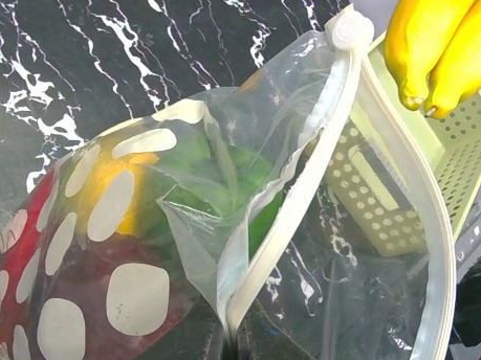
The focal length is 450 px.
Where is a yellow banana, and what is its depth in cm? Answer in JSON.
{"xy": [413, 26], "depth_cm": 24.2}
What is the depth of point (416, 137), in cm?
63.6
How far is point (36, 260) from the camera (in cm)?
21.9
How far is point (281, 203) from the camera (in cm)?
13.0
